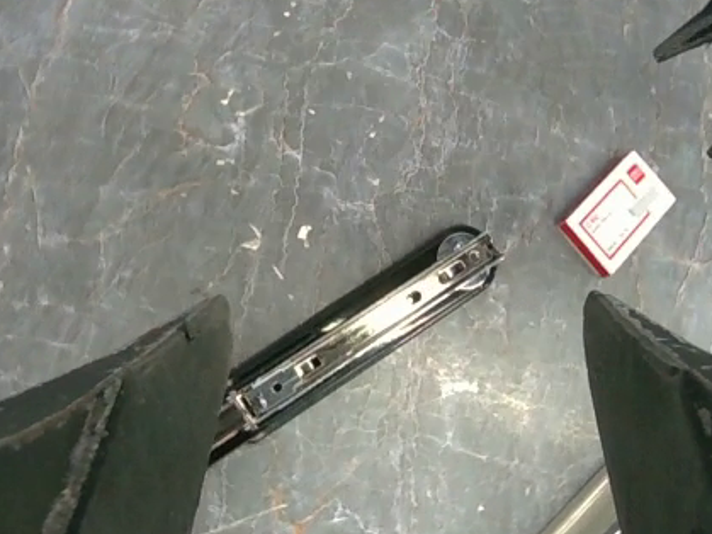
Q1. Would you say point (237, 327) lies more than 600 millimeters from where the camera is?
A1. No.

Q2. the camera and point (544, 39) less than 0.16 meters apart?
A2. No.

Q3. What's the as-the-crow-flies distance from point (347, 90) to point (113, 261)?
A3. 14.2 centimeters.

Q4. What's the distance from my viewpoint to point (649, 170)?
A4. 37.1 centimeters.

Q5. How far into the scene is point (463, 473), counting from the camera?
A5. 32.1 centimeters.

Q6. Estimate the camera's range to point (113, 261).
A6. 30.1 centimeters.

